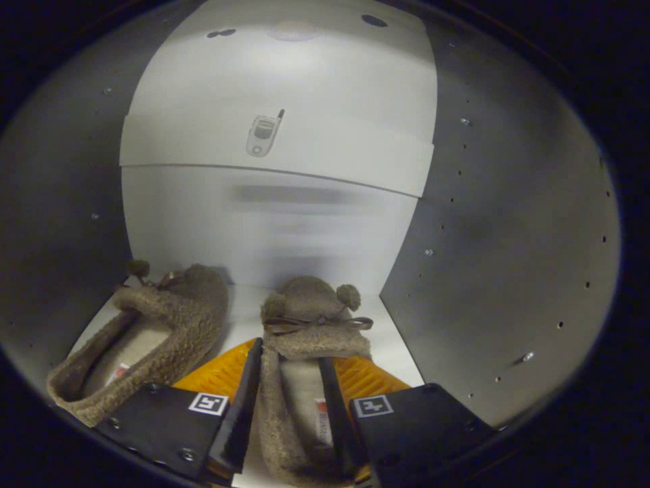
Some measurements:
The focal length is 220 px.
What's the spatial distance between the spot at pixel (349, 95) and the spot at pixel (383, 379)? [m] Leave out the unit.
0.252

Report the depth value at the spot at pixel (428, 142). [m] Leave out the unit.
0.197

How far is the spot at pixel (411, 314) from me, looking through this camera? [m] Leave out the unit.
0.203

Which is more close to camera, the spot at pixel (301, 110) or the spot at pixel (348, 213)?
spot at pixel (301, 110)

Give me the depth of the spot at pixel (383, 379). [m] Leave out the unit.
0.084

